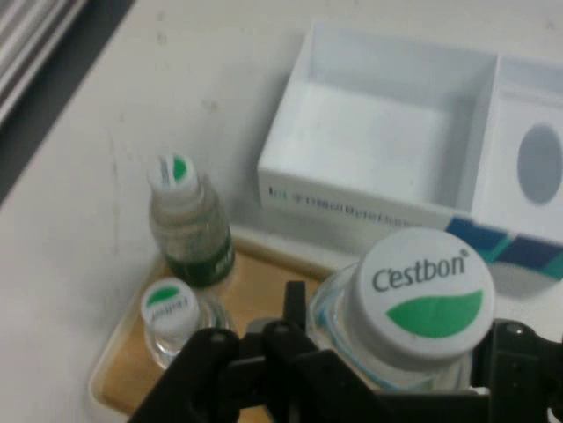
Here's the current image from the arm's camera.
**Estimate the depth separation of pixel <296, 29> relative to pixel <169, 326>. Report lengths in millimeters. Just the number.**
334

**Estimate the depth separation of pixel <391, 165> relative to pixel <537, 215>. Report lengths in millimeters. Just the number.**
85

**Pixel <10, 108> is less than 400mm from camera, true?**
No

**What's the range from the camera to pixel <280, 151> (millimeters)? Just the number.**
550

**What's the camera depth reading for pixel <342, 263> (millimeters)? Just the number.**
511

**Not the pixel distance, the real one: how far is pixel <537, 215> from pixel <280, 151> (millimeters)? Just the number.**
249

